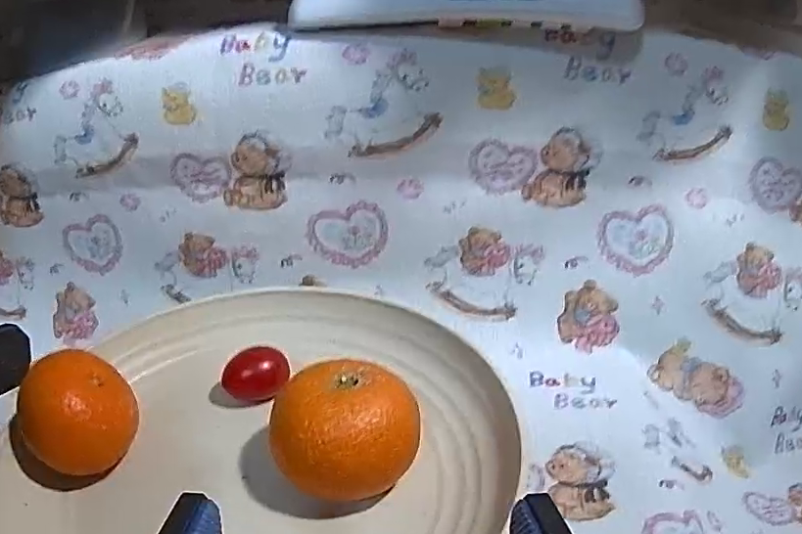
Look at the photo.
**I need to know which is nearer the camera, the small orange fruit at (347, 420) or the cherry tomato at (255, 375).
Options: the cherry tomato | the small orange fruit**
the small orange fruit

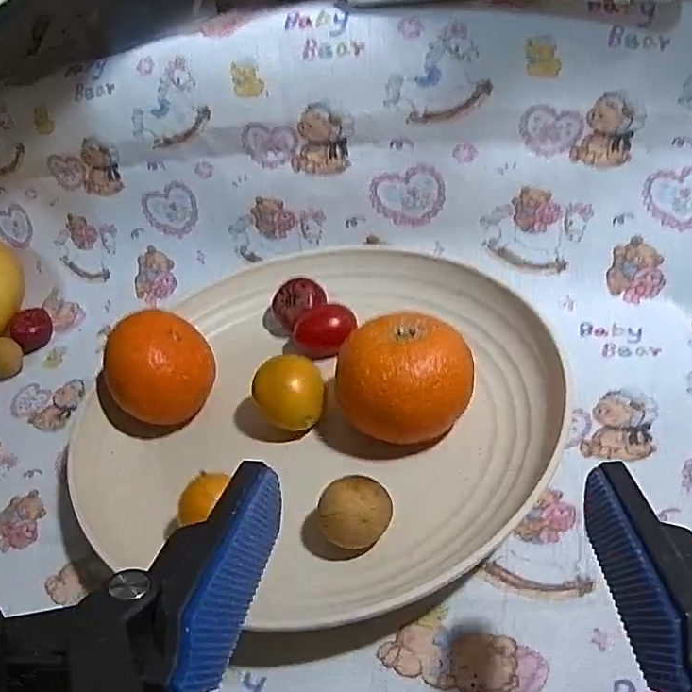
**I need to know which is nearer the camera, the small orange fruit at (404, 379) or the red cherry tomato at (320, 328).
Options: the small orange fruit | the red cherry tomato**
the small orange fruit

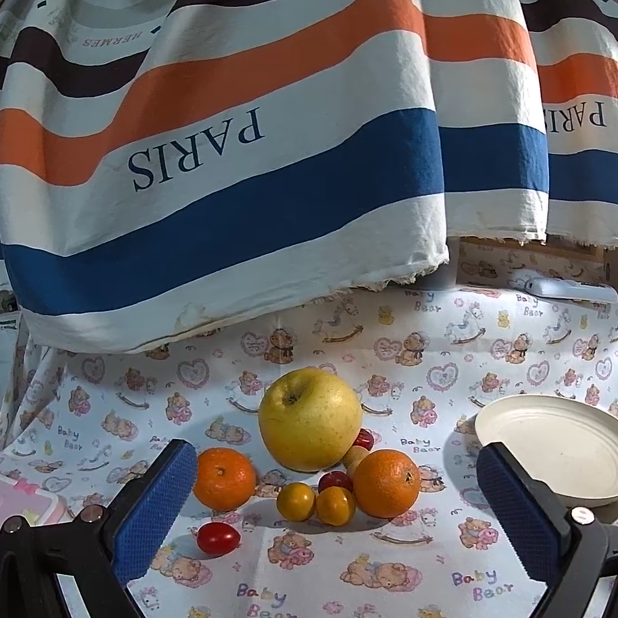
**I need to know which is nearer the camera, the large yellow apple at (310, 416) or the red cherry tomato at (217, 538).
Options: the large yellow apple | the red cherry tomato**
the red cherry tomato

